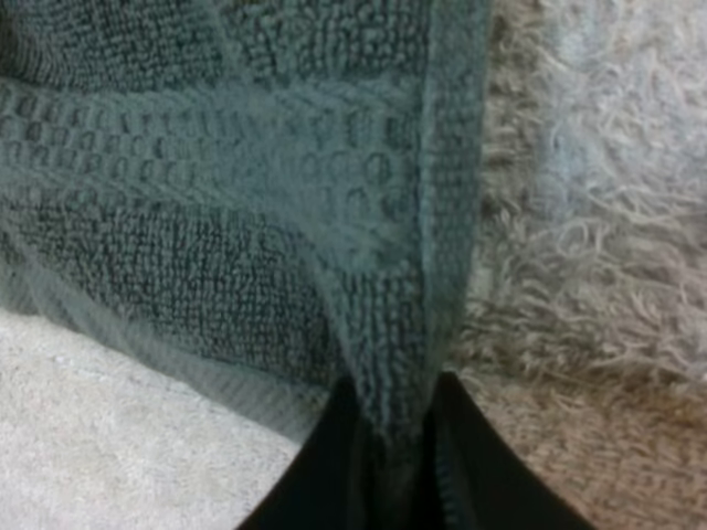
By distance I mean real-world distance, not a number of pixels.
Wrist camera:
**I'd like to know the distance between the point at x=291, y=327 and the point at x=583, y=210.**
~0.059 metres.

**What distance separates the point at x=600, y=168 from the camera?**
~0.104 metres.

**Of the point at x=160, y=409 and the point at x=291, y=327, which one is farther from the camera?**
The point at x=160, y=409.

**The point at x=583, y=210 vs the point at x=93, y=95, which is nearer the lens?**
The point at x=583, y=210.

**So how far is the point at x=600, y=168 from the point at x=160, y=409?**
~0.125 metres.

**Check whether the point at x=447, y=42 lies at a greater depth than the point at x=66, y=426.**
No.

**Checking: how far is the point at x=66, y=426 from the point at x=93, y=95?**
~0.106 metres.

